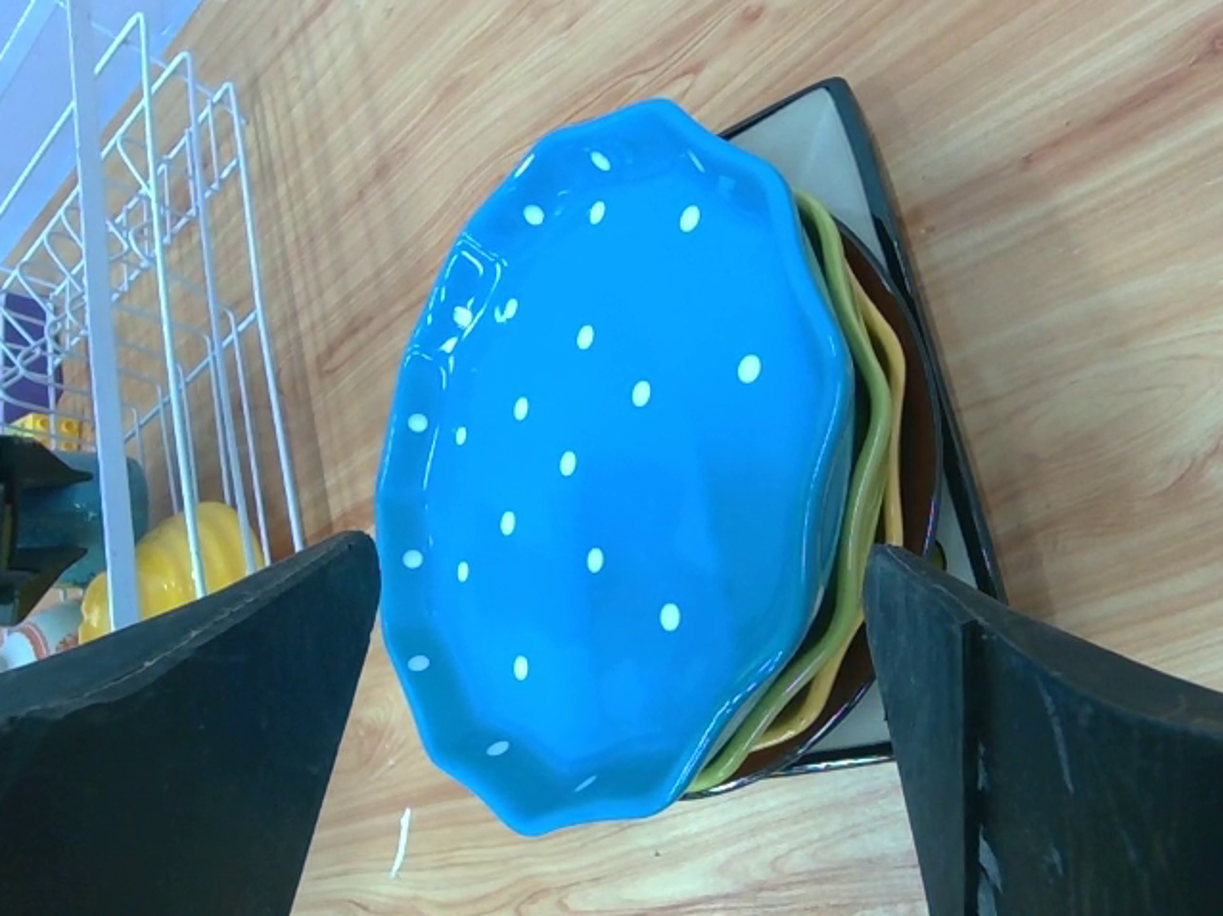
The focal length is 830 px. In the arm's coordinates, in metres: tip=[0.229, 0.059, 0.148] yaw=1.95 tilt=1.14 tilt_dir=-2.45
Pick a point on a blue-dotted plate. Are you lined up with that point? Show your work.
Blue-dotted plate: pixel (614, 460)
Where the gripper would land if it went straight down: (739, 561)
Gap right in the picture ≈ -0.046 m
Gap up in the picture ≈ 0.029 m
Picture right, in the arm's axes = (cos(yaw), sin(yaw)) = (cos(1.95), sin(1.95)) = (-0.370, 0.929)
Picture up, in the arm's axes = (-sin(yaw), cos(yaw)) = (-0.929, -0.370)
Move = gap right × picture right + gap up × picture up = -0.046 × (-0.370, 0.929) + 0.029 × (-0.929, -0.370) = (-0.010, -0.053) m
New position = tip + move = (0.229, 0.059) + (-0.010, -0.053) = (0.219, 0.006) m
Distance to move = √((-0.010)² + (-0.053)²) = 0.054 m
Lined up (within 0.02 m)? 0.054 ≥ 0.02, so no
